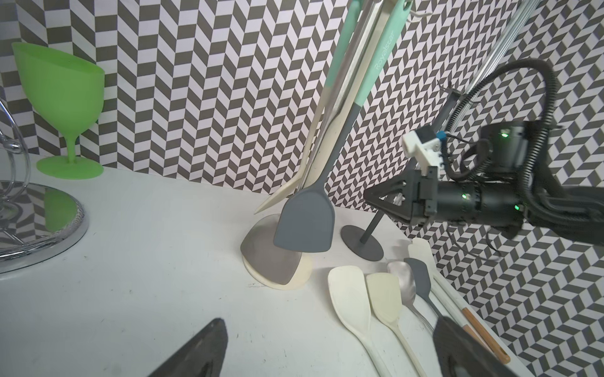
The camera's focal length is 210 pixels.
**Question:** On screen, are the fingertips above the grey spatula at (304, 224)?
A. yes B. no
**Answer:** B

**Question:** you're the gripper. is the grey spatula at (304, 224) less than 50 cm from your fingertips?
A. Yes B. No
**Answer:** A

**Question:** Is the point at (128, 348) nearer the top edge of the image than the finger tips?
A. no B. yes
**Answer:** A

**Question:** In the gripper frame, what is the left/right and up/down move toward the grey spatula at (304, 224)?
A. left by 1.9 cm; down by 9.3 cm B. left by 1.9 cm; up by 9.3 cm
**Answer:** A

